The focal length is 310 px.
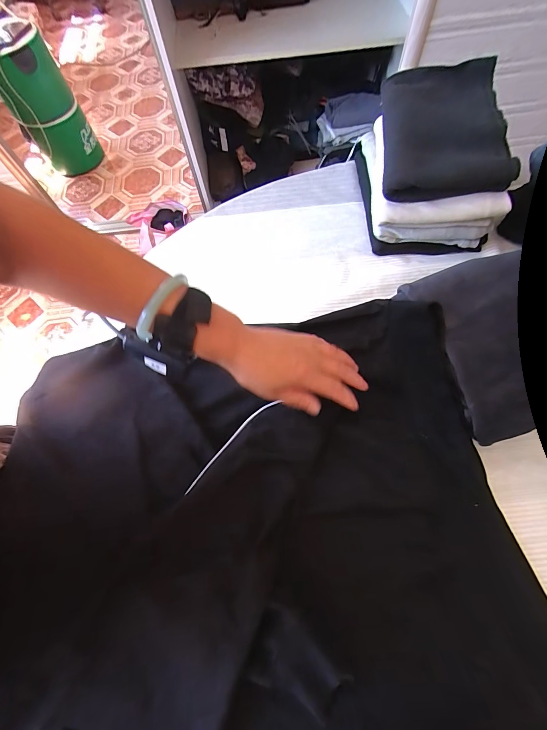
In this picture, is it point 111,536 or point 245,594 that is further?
point 111,536

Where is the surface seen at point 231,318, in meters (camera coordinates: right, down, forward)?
(-0.041, -0.045, 0.299)

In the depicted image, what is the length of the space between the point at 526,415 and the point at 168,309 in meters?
0.357

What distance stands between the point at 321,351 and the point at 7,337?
1.570 meters

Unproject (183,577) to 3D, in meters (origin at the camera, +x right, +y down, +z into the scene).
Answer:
(-0.088, 0.210, 0.304)

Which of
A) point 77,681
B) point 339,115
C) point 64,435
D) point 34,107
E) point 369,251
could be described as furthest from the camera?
point 34,107

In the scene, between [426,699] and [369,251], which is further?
[369,251]

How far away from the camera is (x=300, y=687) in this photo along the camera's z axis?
250 mm

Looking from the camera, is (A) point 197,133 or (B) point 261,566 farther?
(A) point 197,133

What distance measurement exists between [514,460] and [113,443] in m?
0.459

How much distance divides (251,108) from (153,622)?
5.085 feet

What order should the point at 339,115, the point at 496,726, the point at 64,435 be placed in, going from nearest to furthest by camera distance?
1. the point at 496,726
2. the point at 64,435
3. the point at 339,115

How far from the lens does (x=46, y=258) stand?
22.7 centimetres

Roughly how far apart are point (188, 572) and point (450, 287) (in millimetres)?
404

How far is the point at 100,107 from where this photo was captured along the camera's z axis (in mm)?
1861

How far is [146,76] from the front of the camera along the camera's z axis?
1.845 metres

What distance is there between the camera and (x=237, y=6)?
3.058 ft

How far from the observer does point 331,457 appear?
33.2 centimetres

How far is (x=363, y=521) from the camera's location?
31.6 centimetres

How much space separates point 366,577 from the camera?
0.973 feet

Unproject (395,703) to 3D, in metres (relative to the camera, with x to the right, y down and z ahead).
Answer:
(0.104, 0.287, 0.261)

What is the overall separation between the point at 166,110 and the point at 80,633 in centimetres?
225.4

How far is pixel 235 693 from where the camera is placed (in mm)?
254
